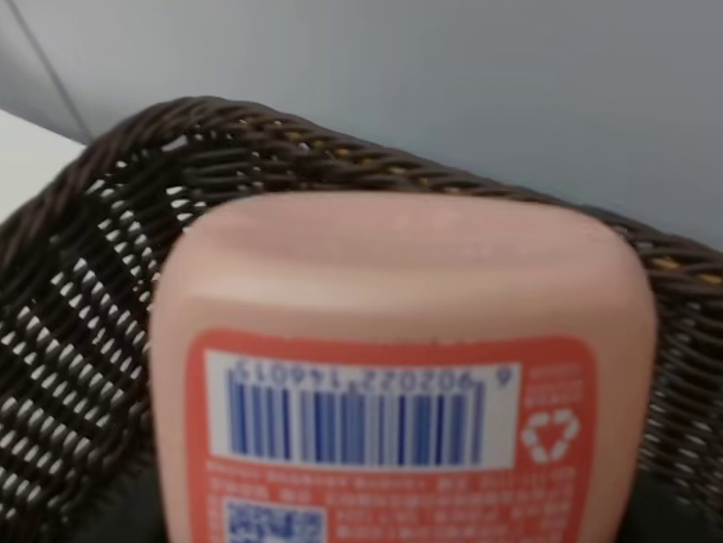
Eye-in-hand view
Input: camera to pixel [633, 73] distance pls
I need it in cm. No need to be exact. Return JSON.
Output: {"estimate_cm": 28}
Input: What's the camera's distance to pixel [707, 208] in cm? No need to be exact. Return JSON.
Output: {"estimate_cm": 31}
Input: How far does the camera sit from pixel [2, 70] in cm? No need to be exact. Return JSON.
Output: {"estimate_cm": 50}
Input: How far is pixel [2, 70] from pixel [707, 208] in cm? No need to be exact. Return JSON.
Output: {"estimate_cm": 40}
